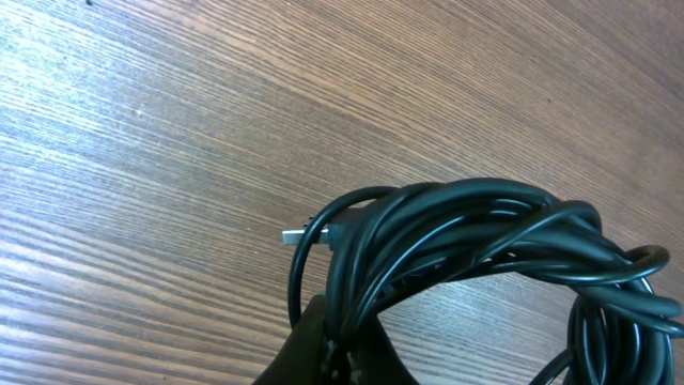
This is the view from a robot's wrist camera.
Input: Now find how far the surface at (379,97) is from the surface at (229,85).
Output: 3.8 inches
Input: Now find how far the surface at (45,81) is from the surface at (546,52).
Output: 13.3 inches
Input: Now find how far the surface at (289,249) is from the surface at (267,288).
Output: 1.0 inches
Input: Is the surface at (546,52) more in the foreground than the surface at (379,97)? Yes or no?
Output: no
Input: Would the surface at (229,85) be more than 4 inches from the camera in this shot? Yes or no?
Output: yes
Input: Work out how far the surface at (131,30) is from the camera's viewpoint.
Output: 7.4 inches
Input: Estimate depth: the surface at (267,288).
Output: 8.4 inches
